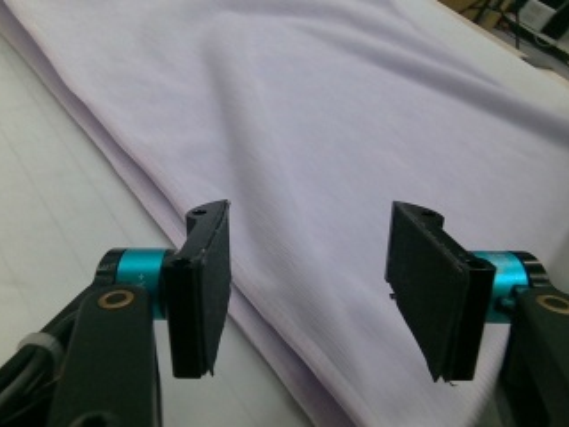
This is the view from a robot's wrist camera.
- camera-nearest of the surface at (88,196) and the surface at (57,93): surface at (88,196)
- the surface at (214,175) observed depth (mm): 187
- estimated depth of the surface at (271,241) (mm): 170
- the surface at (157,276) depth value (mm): 76
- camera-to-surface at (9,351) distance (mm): 113
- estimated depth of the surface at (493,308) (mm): 76
